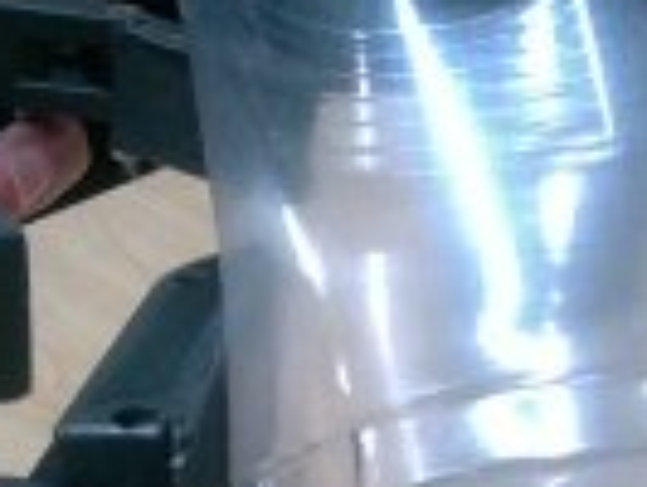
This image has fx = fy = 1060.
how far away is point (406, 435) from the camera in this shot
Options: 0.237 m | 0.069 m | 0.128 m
0.069 m
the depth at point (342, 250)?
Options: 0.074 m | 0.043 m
0.074 m
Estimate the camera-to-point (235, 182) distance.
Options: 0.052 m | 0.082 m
0.082 m
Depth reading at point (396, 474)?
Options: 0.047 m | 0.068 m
0.068 m
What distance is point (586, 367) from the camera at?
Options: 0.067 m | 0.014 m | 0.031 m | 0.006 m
0.067 m
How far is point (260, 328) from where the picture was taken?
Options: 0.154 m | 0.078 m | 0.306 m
0.078 m
